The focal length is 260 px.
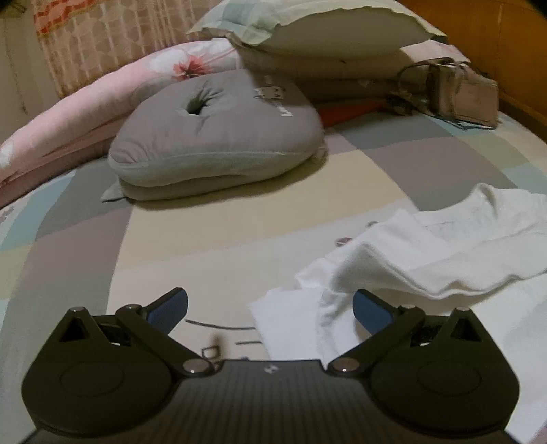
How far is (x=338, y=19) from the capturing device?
27.9 centimetres

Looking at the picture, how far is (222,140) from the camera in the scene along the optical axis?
279mm

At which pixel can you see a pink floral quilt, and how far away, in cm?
(85,109), 39.7 cm

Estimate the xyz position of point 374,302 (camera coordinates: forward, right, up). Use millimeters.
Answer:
(113, 50, -35)

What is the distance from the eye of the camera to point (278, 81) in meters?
0.390

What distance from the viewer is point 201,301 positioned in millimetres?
208

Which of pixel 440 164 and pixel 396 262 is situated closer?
pixel 396 262

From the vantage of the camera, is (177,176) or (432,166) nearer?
(177,176)

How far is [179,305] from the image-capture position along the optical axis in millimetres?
126

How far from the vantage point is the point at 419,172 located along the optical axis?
30.3cm

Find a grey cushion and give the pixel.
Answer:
(218,136)

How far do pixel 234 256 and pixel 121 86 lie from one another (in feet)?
1.468

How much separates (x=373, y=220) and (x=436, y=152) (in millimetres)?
215

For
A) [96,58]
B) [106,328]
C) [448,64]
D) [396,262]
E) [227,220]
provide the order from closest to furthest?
[106,328] → [396,262] → [227,220] → [448,64] → [96,58]

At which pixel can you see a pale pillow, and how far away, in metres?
[325,30], 0.304 metres

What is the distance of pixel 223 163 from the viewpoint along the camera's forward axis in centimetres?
27.7

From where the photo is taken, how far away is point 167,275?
0.230m

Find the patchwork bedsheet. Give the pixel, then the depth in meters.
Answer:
[212,239], 0.260 meters

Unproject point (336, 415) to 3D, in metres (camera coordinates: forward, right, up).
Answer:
(0.042, 0.014, -0.039)

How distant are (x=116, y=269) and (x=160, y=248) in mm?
58

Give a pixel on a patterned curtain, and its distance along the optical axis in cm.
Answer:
(113, 41), 126.5 cm

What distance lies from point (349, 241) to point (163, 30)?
211.1 centimetres
